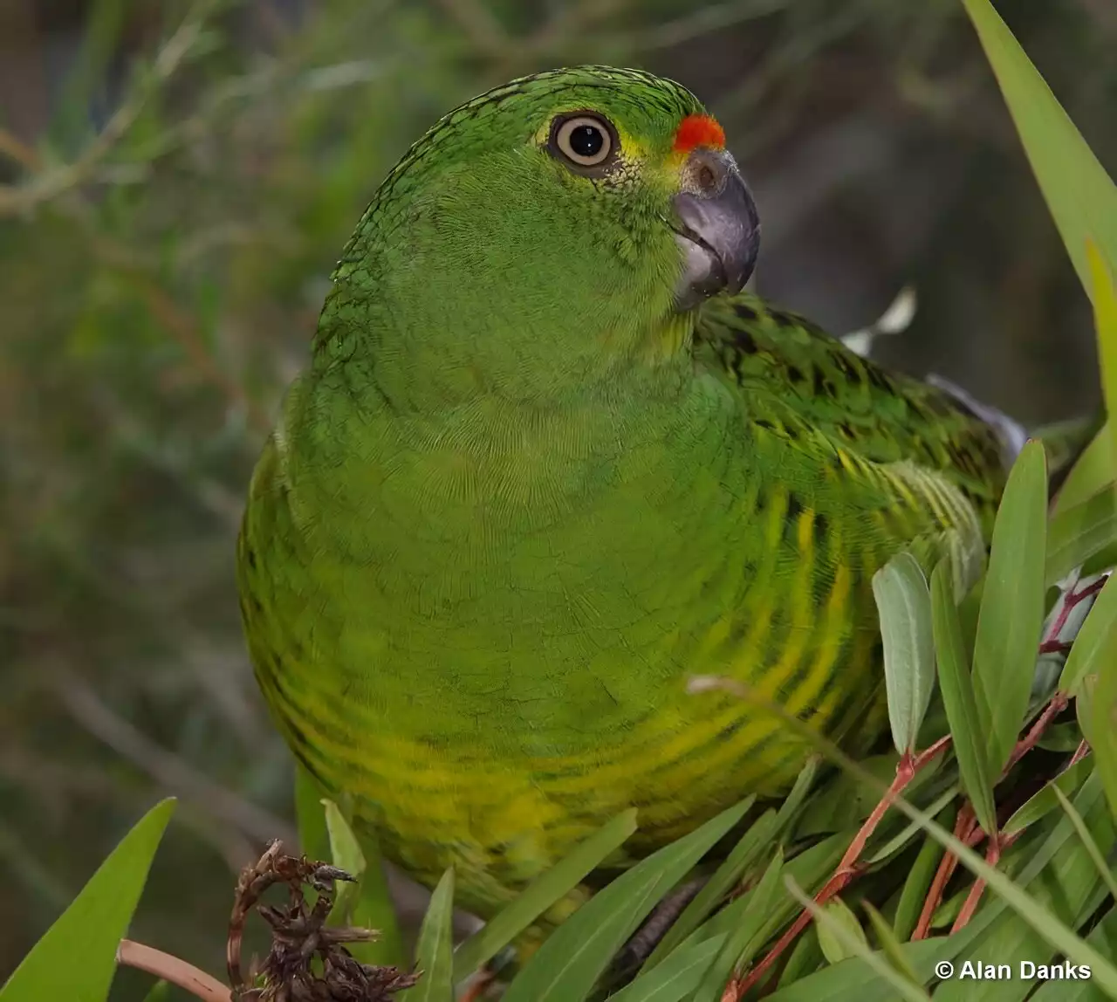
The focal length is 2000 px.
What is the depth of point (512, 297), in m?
0.253
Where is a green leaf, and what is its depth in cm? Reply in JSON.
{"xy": [1010, 609], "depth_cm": 22.8}
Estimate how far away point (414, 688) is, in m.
0.253
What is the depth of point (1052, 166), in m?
0.213
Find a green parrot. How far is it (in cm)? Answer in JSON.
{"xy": [579, 495], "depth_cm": 25.3}
